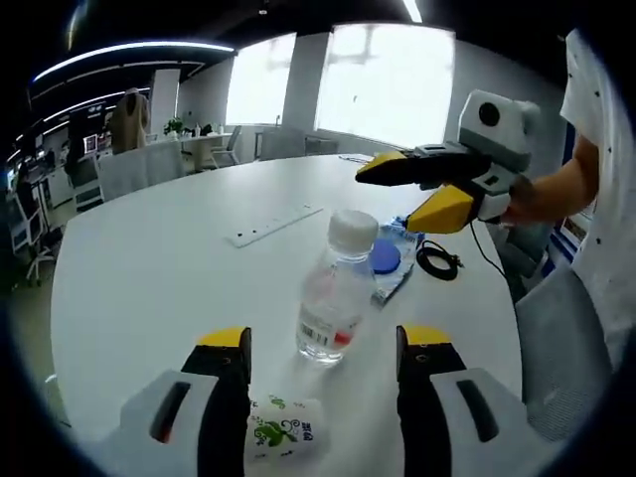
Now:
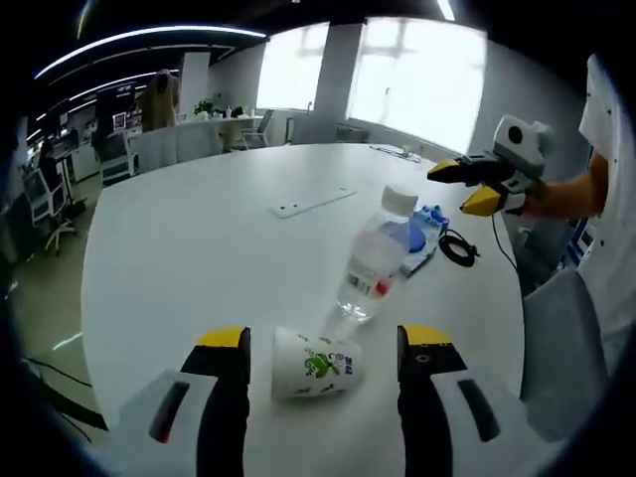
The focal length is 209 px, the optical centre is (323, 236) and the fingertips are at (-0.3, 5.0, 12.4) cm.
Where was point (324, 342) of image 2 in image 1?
[276, 406]
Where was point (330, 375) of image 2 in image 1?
[286, 442]
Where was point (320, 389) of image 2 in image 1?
[278, 454]
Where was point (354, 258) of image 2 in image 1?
[304, 308]
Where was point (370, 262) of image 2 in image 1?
[323, 313]
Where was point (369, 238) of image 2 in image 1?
[320, 280]
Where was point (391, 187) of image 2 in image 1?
[340, 213]
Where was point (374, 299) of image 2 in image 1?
[336, 348]
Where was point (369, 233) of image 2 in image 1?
[320, 273]
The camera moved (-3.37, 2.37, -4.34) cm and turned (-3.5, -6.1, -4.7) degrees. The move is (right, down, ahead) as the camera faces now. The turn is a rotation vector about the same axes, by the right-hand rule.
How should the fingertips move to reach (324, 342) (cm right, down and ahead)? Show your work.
Same point in image 1: (276, 406)
Lens distortion: too large to triangulate
Depth by eye ≈ 17.0 cm
Right of the camera ≈ 0.0 cm
Down from the camera ≈ 9.5 cm
From the fingertips = (right, down, depth) − fingertips = (0.0, 9.5, 17.0) − (-0.3, 5.0, 12.4) = (0.3, 4.5, 4.6) cm
Would closing now pinch that exact spot? no
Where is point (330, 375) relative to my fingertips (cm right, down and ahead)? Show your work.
Same point in image 1: (286, 442)
Lens distortion: too large to triangulate
Depth by eye ≈ 14.7 cm
Right of the camera ≈ 0.5 cm
Down from the camera ≈ 11.6 cm
From the fingertips = (right, down, depth) − fingertips = (0.5, 11.6, 14.7) − (-0.3, 5.0, 12.4) = (0.8, 6.6, 2.3) cm
Would closing now pinch that exact spot? no
